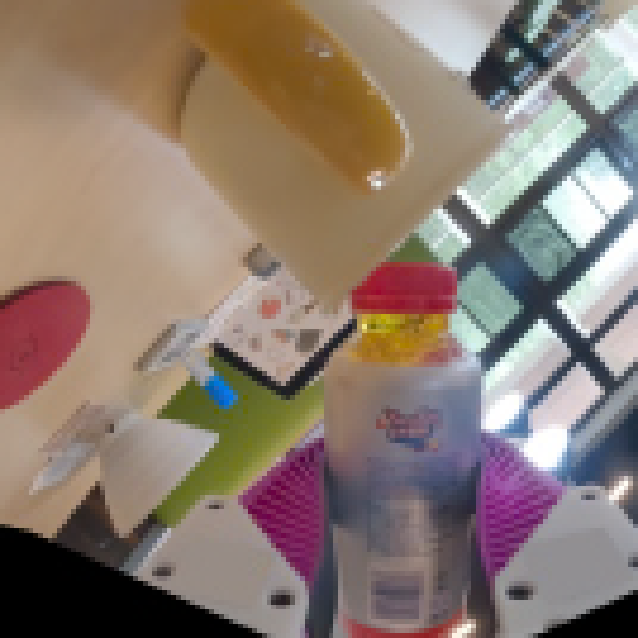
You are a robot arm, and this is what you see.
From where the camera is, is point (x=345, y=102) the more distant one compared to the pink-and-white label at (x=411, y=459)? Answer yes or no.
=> no
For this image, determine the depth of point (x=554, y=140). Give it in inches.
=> Around 96in.
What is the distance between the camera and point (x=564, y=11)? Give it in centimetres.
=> Approximately 188cm.
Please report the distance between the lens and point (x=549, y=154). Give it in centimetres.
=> Close to 246cm.
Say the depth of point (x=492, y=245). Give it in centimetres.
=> 270cm from the camera.
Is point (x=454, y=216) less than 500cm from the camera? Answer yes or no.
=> yes
